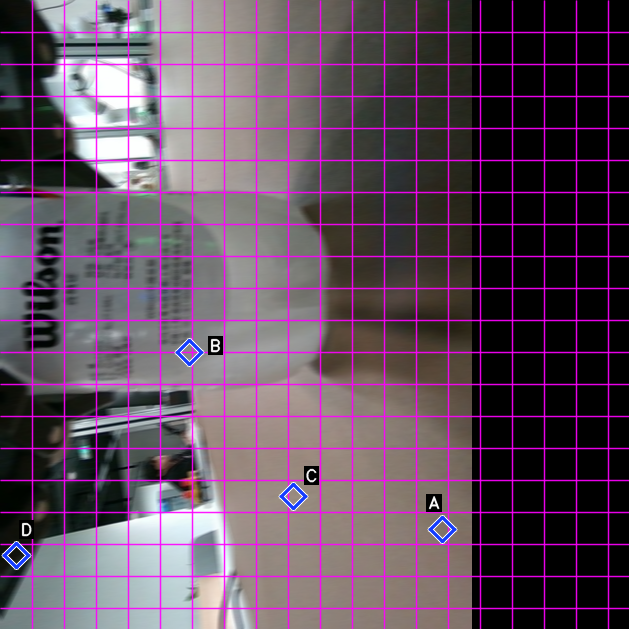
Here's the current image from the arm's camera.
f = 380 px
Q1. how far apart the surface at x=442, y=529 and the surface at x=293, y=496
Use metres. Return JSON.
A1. {"value_m": 0.121}

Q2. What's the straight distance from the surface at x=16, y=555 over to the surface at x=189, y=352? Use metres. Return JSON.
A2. {"value_m": 0.066}

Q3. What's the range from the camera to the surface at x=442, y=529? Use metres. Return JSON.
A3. {"value_m": 0.079}

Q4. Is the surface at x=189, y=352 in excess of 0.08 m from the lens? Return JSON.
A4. {"value": true}

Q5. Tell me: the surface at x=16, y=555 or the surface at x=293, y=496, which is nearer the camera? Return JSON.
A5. {"value": "surface at x=16, y=555"}

